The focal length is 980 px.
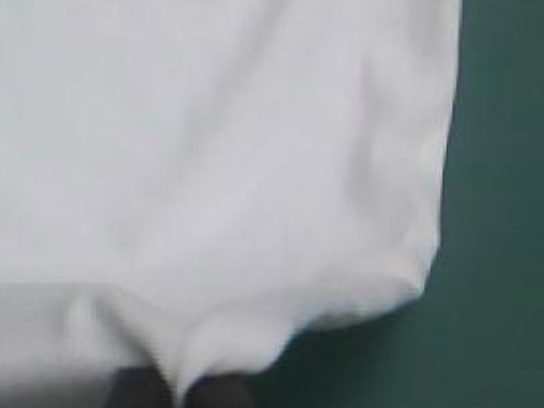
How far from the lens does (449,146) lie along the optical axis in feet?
1.080

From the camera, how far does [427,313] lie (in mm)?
311

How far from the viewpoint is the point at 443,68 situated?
33.2cm

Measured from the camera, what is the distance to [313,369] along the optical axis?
304mm

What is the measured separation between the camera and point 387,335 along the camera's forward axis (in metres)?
0.309

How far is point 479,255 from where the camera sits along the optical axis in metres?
0.318

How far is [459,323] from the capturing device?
1.020 ft

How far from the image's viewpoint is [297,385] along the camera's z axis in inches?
11.91

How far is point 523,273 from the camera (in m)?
0.317
